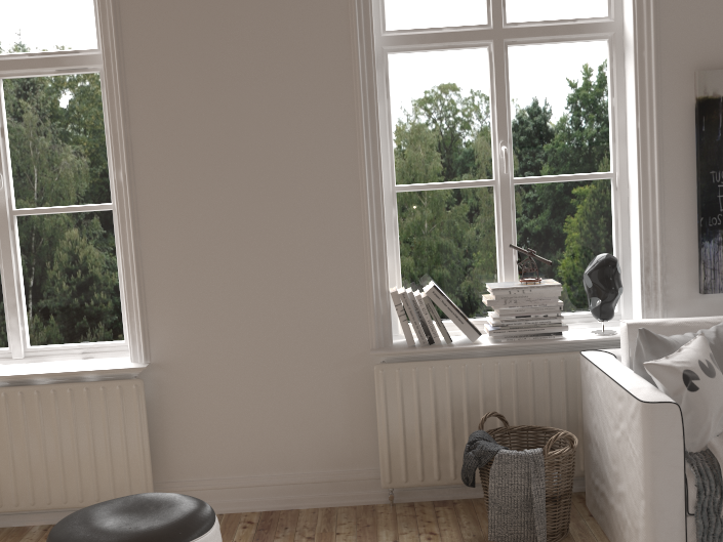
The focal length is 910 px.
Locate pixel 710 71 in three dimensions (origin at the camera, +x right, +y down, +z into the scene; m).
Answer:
(1.40, -0.80, 3.65)

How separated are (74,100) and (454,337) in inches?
75.9

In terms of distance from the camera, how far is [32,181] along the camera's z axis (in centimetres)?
395

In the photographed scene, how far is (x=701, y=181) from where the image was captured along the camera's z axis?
3697mm

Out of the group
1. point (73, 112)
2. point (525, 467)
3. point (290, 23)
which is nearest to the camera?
point (525, 467)

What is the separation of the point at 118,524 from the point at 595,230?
236 cm

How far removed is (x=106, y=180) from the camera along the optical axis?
395 centimetres

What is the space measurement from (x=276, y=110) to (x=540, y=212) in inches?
48.1

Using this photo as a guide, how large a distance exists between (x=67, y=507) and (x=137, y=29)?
2.00m

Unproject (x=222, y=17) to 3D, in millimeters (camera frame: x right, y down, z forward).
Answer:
(-562, -1020, 3672)

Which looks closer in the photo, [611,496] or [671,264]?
[611,496]

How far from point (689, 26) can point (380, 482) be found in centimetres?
225

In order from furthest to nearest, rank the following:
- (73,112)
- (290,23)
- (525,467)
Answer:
1. (73,112)
2. (290,23)
3. (525,467)

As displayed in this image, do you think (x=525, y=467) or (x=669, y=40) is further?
(x=669, y=40)

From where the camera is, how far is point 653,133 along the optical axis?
147 inches

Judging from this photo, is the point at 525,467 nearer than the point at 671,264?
Yes

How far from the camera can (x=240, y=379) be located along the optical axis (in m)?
3.82

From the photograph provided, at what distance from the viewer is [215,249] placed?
3.77 m

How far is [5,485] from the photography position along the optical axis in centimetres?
379

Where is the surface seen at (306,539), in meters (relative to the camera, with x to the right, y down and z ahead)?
(-0.22, 1.04, 3.53)

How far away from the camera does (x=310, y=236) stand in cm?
376

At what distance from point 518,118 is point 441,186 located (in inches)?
17.4

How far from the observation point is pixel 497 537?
330cm
